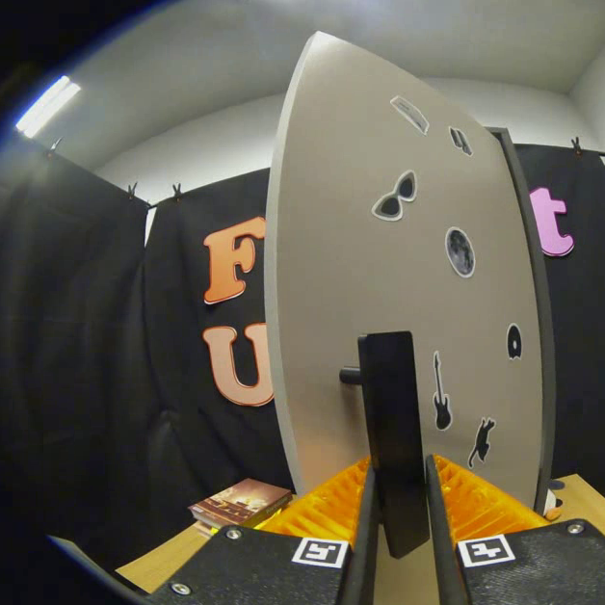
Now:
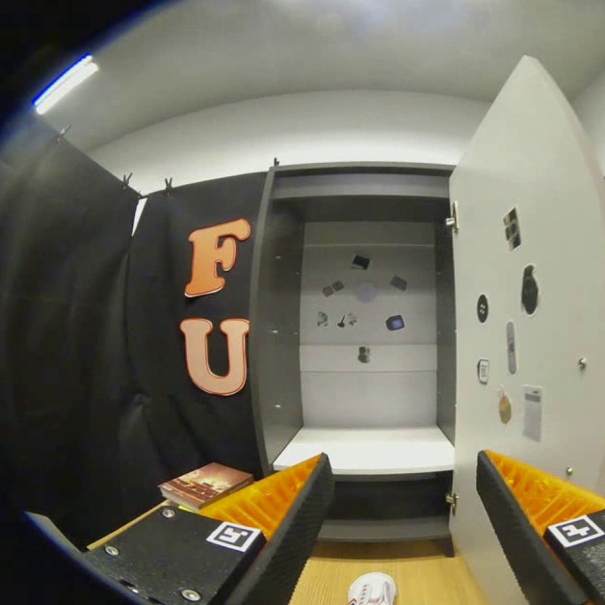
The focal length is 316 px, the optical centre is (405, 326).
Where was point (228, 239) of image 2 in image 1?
[246, 239]
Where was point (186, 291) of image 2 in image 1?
[205, 298]
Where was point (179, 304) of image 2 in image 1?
[200, 313]
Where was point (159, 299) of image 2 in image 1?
[179, 309]
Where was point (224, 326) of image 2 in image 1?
[249, 332]
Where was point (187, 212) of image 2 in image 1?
[200, 216]
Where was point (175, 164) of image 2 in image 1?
[185, 169]
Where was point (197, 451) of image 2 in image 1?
[233, 467]
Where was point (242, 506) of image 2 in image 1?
on the gripper
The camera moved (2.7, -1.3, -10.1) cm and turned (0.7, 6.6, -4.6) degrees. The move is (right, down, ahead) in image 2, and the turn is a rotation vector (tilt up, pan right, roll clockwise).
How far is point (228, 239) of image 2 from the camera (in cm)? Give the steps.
Match in image 1: (246, 239)
Lens distortion: too large to triangulate
Depth by eye ≈ 97.7 cm
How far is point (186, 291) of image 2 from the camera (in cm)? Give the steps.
Match in image 1: (205, 298)
Lens distortion: too large to triangulate
Depth by eye ≈ 94.8 cm
